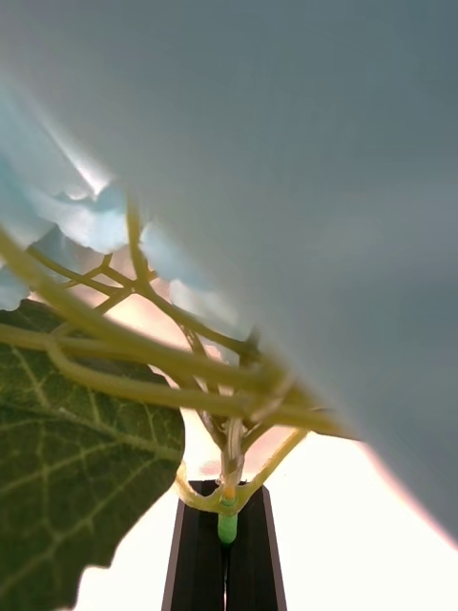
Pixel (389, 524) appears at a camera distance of 0.133 m.
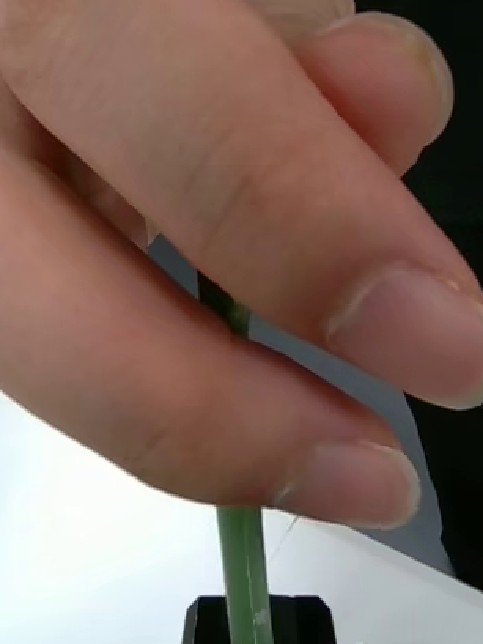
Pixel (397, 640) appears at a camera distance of 0.370 m.
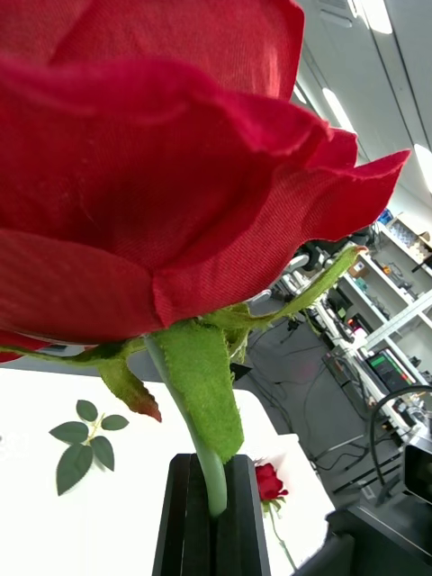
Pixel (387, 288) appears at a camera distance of 5.185 m.
